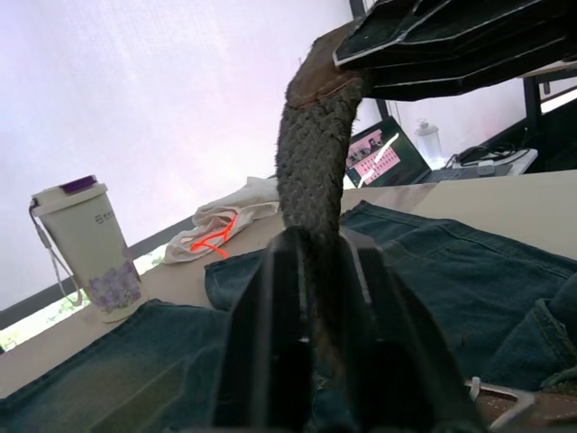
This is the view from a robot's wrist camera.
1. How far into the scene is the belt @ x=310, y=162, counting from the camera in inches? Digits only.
4.1
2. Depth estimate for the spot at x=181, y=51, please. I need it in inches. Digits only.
34.5
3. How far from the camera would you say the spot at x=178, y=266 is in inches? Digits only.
22.8
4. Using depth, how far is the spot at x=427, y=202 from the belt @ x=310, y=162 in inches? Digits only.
18.3
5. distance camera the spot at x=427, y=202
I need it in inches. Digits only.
20.6
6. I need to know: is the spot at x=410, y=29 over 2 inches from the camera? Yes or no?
Yes
